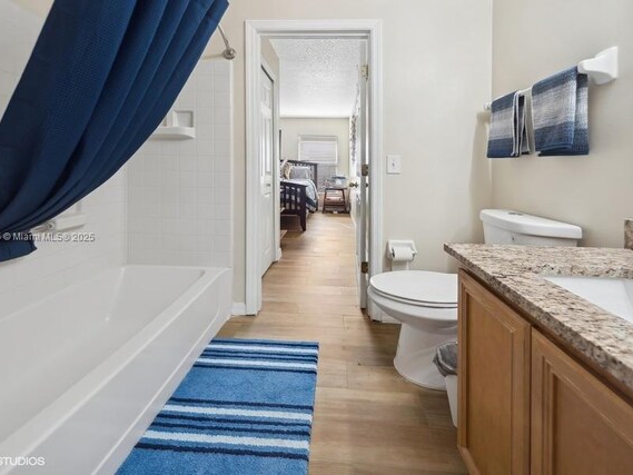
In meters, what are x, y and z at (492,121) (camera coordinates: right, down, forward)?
(0.94, -0.62, 2.19)

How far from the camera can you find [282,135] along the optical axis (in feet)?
31.0

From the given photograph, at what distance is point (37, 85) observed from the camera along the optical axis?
0.94 metres

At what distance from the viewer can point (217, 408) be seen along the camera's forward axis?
159 centimetres

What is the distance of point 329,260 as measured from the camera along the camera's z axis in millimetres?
4385

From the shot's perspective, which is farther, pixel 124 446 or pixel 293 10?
pixel 293 10

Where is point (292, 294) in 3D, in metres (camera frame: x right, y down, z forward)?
(-0.19, 0.45, 3.16)

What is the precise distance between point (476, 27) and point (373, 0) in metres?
0.64

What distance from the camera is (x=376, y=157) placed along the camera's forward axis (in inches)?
98.1

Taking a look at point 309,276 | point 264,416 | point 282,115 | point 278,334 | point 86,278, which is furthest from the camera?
point 282,115

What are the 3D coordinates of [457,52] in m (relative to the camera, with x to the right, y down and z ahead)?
(0.85, -1.11, 2.44)

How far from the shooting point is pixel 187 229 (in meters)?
2.48

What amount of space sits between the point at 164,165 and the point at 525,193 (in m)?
2.05

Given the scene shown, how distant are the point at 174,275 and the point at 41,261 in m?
0.65

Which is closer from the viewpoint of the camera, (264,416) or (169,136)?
(264,416)

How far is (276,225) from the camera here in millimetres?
4251

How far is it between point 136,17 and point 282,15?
5.44 feet

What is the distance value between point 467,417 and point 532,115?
1.32 meters

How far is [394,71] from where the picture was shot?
8.05 feet

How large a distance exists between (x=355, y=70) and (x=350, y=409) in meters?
4.75

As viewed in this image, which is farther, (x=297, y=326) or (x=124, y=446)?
(x=297, y=326)

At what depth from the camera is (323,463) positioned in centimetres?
133

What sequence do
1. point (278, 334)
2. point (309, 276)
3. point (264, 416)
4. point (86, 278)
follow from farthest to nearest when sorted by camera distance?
1. point (309, 276)
2. point (278, 334)
3. point (86, 278)
4. point (264, 416)
